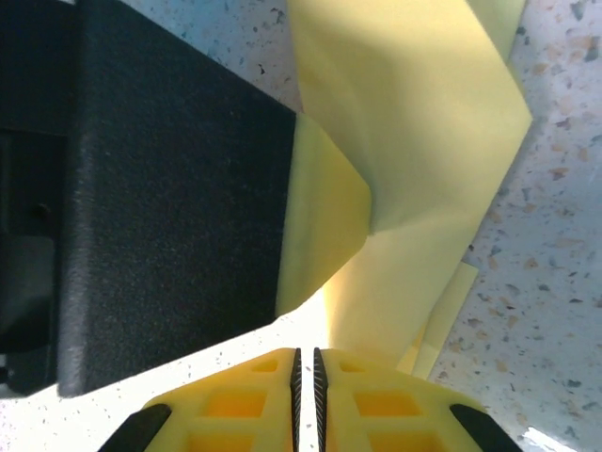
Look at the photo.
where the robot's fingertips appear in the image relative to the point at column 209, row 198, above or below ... Below
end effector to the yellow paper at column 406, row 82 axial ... 29 millimetres
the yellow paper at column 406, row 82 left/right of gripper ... Right
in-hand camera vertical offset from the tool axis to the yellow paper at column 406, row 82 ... 65 millimetres up
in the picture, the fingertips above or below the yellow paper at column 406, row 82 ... Below
